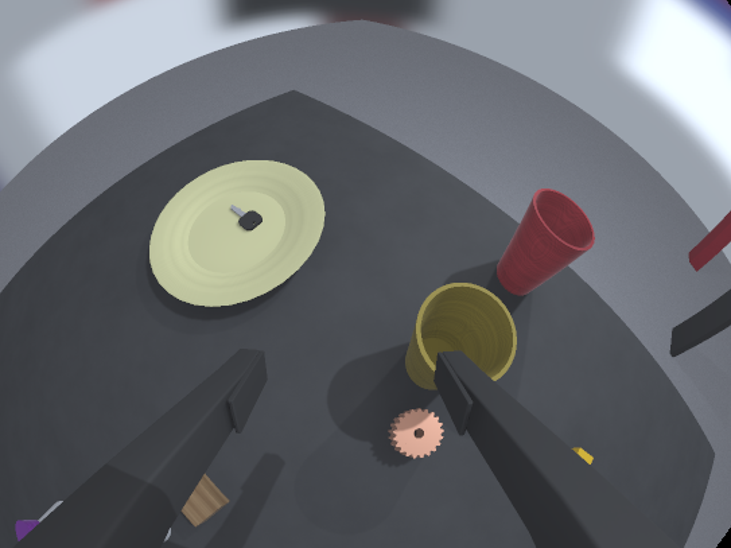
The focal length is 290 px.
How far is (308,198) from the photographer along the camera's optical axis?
0.307 meters

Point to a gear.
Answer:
[426, 432]

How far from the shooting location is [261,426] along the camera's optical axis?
20.1 cm

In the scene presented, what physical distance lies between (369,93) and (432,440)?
2391 mm

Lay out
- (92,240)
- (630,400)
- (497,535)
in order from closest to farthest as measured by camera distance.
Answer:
(497,535)
(630,400)
(92,240)

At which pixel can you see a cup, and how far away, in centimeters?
(461,329), 22.4 centimeters

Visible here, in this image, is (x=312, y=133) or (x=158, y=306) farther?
(x=312, y=133)

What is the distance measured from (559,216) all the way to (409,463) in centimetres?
26.7

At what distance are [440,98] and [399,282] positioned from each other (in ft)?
7.855

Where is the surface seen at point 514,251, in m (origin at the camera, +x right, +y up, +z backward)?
(0.144, 0.021, -0.250)

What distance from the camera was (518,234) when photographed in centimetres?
24.0

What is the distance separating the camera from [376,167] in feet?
1.206

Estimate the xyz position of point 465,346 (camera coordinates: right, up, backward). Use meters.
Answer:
(0.085, -0.062, -0.227)

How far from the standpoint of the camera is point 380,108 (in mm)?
1851

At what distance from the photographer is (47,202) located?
1.235m

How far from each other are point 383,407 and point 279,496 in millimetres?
115

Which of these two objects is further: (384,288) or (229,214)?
(229,214)

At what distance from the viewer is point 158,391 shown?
200mm

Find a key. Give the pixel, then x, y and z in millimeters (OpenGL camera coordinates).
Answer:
[248,218], at (-131, 62, -298)

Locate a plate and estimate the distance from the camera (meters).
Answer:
(221, 248), 0.280 meters

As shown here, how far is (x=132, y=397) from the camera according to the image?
0.627ft
